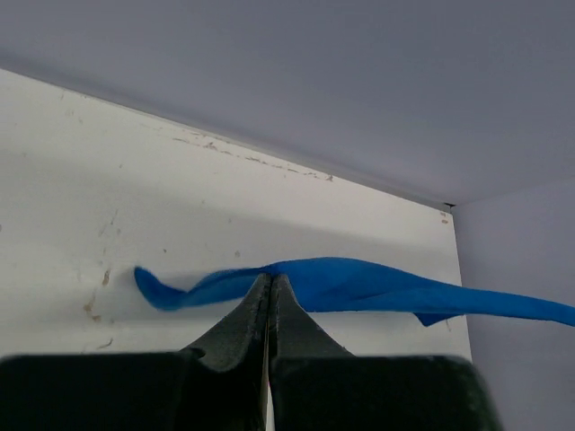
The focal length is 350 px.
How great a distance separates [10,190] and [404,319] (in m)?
0.639

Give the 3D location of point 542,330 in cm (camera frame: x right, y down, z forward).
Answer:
(54.8, 24.8, 76.2)

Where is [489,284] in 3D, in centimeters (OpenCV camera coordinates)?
(48.4, 16.3, 85.9)

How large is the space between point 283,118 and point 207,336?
1.395ft

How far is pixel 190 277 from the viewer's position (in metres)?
0.424

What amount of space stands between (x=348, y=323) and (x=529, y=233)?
0.533 metres

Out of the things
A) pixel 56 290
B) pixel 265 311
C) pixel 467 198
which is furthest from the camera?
pixel 467 198

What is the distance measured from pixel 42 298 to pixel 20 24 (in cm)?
24.8

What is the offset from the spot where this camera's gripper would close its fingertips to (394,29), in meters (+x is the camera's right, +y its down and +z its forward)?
(0.102, -0.200, 0.174)

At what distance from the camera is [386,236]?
0.698 metres

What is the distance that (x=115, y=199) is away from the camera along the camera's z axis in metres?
0.387

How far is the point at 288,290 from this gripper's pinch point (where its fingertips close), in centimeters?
3.0

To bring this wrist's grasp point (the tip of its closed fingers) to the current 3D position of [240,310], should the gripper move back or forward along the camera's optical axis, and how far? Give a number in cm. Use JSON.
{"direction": "back", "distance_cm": 4.7}

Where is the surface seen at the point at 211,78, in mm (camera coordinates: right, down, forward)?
(-91, -156, 388)

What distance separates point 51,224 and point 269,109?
0.909ft

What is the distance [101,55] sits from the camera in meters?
0.346

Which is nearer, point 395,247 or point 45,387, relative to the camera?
point 45,387

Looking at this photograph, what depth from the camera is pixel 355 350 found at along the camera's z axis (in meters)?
0.576

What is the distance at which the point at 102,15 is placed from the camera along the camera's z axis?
30.0 cm

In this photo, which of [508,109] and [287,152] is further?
[287,152]

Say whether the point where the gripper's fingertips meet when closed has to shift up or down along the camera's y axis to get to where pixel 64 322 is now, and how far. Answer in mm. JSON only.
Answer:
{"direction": "down", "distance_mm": 76}

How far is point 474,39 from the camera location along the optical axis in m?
0.337

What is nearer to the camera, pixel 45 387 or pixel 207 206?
pixel 45 387

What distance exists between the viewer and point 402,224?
0.744 meters

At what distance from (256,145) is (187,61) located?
192mm

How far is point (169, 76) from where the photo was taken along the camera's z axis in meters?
0.382

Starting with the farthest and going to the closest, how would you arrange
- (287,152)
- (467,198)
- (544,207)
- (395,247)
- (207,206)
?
(467,198)
(544,207)
(395,247)
(287,152)
(207,206)
